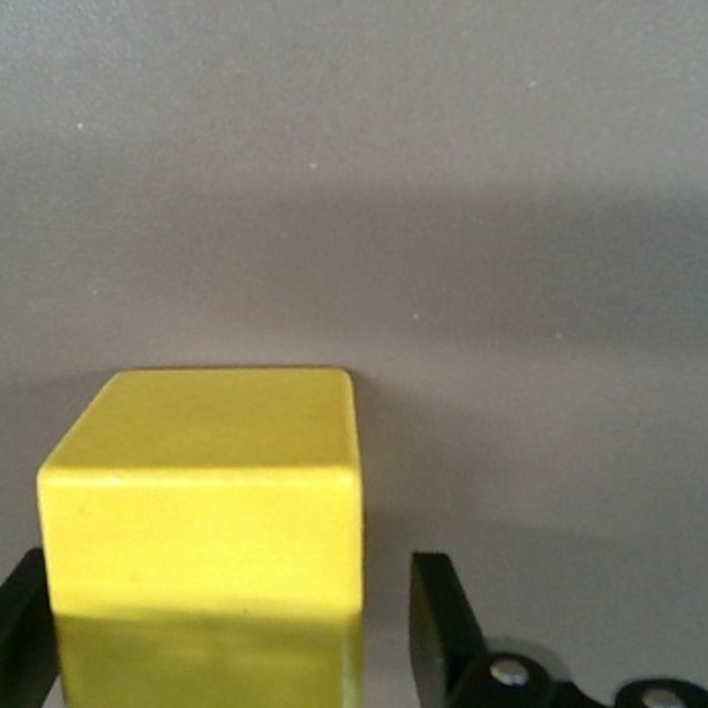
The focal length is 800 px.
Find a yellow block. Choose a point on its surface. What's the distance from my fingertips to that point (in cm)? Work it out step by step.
Where the fingertips would meet: pixel (245, 589), depth ~ 16.4 cm
Yellow block: pixel (198, 492), depth ~ 12.0 cm
Ahead = object depth - fingertip depth = 12.0 - 16.4 = -4.4 cm
Right of the fingertips ~ -0.4 cm
Down from the fingertips ~ -3.1 cm
Straight-line distance = sqrt(ahead**2 + right**2 + down**2) = sqrt((-4.4)**2 + (-0.4)**2 + (-3.1)**2) = 5.4 cm
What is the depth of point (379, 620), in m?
0.18
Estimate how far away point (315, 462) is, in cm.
12.3
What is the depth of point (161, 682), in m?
0.13
